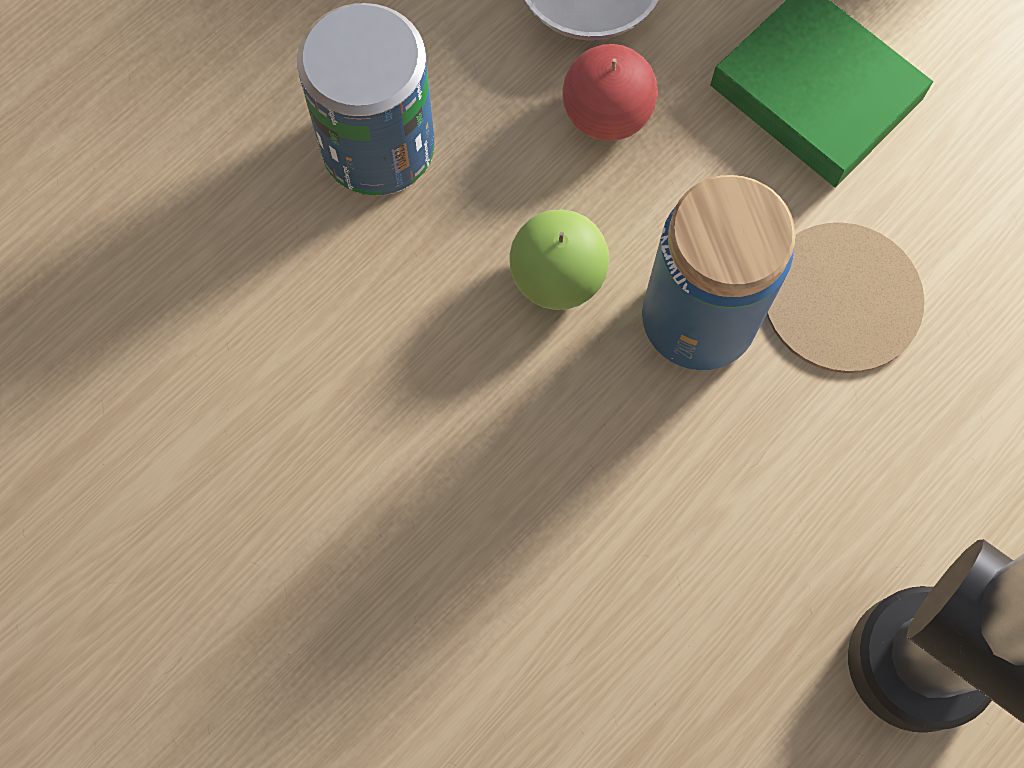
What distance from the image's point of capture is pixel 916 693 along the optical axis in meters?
0.713

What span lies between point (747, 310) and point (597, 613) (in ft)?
0.645

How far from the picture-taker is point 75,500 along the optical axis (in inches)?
30.71

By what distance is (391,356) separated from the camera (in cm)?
80.9

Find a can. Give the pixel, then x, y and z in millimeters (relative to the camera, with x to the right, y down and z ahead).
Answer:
[368, 97], at (-81, -162, 741)

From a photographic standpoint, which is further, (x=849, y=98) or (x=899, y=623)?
(x=849, y=98)

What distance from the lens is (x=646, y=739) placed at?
29.09 inches

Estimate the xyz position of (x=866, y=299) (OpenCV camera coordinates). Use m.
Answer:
(0.222, -0.053, 0.818)

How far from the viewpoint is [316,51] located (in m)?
0.750

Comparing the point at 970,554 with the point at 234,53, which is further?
the point at 234,53

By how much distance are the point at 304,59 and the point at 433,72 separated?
14.2cm

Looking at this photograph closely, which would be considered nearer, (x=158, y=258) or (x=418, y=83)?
(x=418, y=83)

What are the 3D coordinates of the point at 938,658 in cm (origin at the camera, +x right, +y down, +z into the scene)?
(20.0, 12.9, 61.4)

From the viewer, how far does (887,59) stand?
0.849 m

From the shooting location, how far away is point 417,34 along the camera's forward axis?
0.757 m

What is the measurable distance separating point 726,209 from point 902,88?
22.2 cm

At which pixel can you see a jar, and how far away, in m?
(717, 271), 0.686 m

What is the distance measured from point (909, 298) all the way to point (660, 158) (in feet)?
0.595

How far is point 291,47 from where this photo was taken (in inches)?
34.53
